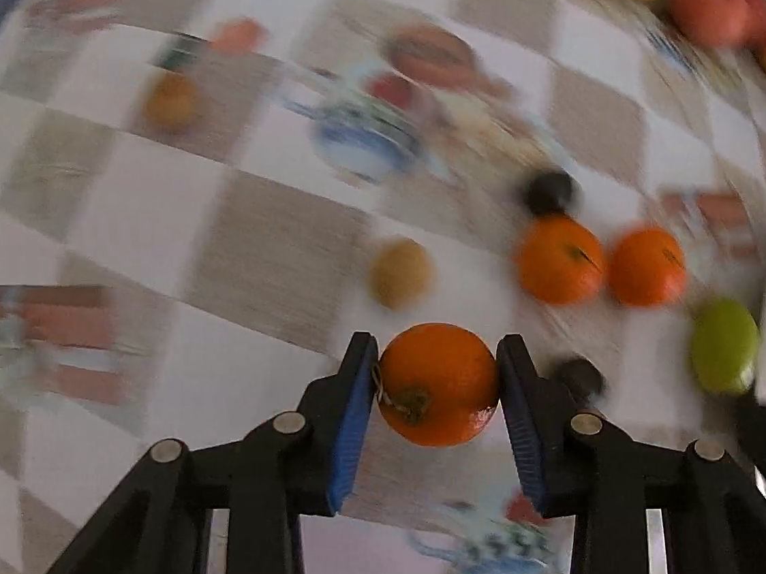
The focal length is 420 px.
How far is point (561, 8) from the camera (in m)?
0.241
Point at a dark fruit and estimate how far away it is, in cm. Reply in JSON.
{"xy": [551, 193], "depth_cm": 17.8}
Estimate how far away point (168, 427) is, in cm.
12.9
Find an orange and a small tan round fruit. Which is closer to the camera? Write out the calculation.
Orange: at (437, 374), depth ≈ 10.3 cm
Small tan round fruit: at (403, 269), depth ≈ 15.2 cm
Depths: 10.3 < 15.2
Answer: orange
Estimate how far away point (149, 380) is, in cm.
13.2
